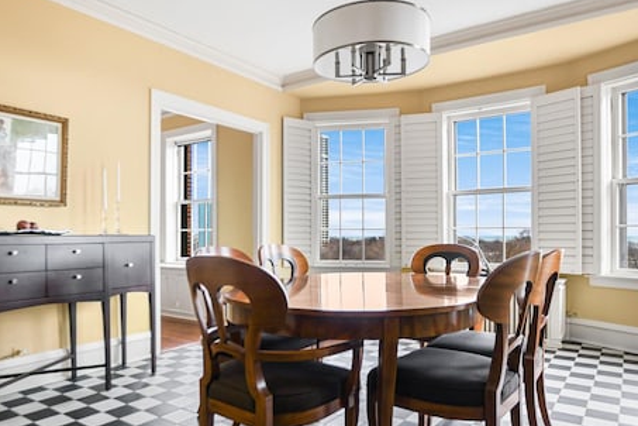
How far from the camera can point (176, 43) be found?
4243mm

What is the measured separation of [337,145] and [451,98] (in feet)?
4.63

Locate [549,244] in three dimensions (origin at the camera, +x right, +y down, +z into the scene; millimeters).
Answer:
(2238, 312, 4748)

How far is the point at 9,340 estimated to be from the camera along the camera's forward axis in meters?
3.02

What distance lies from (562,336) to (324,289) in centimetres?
335

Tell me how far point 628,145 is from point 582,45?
99 centimetres

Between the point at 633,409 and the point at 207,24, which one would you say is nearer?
the point at 633,409

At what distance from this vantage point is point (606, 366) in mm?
3846

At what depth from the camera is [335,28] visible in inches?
83.7

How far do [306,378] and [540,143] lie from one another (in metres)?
3.99

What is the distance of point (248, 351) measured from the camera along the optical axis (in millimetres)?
1583

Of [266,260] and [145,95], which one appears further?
[145,95]

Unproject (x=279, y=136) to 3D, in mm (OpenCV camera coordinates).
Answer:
(-476, -904, 5559)

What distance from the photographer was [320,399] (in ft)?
5.69

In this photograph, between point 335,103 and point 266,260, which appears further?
point 335,103

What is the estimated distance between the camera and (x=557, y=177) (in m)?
4.71

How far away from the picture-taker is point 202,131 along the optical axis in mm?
6276

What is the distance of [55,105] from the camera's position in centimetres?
333

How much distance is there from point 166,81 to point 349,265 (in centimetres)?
290

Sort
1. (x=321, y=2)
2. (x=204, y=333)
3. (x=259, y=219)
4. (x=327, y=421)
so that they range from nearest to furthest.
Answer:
(x=204, y=333) → (x=327, y=421) → (x=321, y=2) → (x=259, y=219)

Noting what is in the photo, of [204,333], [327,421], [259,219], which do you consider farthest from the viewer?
[259,219]

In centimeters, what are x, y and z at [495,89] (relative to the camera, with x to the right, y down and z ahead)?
(186, -131, 516)

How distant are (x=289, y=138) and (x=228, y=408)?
419 cm
